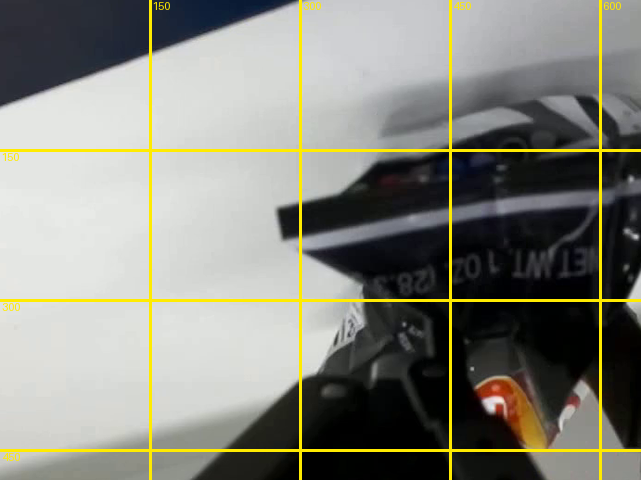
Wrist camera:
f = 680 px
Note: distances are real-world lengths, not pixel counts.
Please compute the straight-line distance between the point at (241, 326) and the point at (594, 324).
Straight-line distance, the point at (241, 326) to the point at (594, 324): 16.0 centimeters.
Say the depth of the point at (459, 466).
The distance between the lens and the point at (459, 466) is 8.9 centimeters.
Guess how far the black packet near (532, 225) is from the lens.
The range from the camera to the black packet near (532, 225) is 13.3 centimeters.
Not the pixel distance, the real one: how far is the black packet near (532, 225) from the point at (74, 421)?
The 3D distance between the black packet near (532, 225) and the point at (74, 421) comes to 28.9 centimeters.
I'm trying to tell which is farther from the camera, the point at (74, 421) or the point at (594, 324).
Given the point at (74, 421) and the point at (594, 324), the farther one from the lens is the point at (74, 421).
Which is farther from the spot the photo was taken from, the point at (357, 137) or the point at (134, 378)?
Of the point at (357, 137) and the point at (134, 378), the one sitting further away is the point at (134, 378).
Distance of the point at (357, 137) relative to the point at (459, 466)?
Straight-line distance, the point at (459, 466) to the point at (357, 137): 10.3 centimeters.
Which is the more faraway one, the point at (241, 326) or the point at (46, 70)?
Seen from the camera, of the point at (241, 326) and the point at (46, 70) the further one is the point at (241, 326).
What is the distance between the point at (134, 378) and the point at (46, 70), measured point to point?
The real-world distance between the point at (134, 378) and the point at (46, 70) is approximately 18.5 centimeters.
